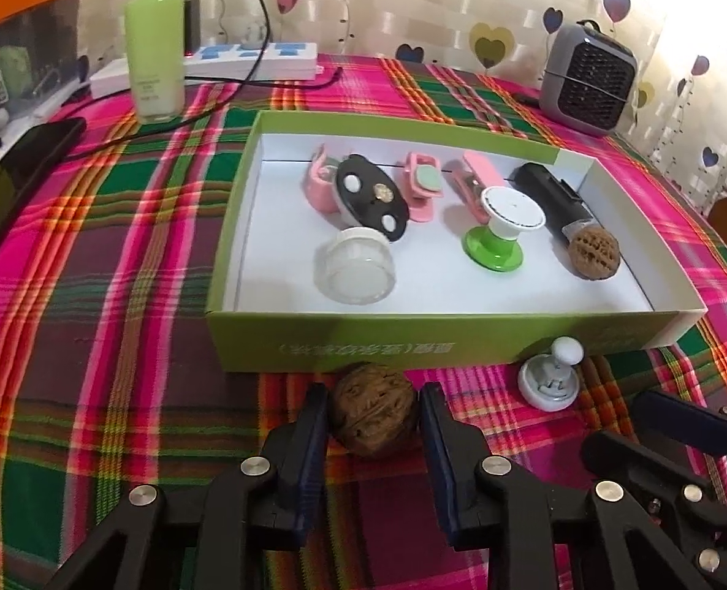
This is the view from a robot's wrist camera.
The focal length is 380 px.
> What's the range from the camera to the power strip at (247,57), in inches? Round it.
Estimated at 12 inches.
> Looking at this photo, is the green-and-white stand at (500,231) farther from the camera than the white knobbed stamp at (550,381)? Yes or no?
Yes
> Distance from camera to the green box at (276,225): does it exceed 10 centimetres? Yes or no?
Yes
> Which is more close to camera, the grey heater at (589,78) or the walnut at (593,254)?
Closer: the walnut
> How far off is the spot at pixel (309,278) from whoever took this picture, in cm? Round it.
Depth: 16 centimetres.
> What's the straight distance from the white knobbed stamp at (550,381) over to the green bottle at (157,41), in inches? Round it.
About 13 inches apart.
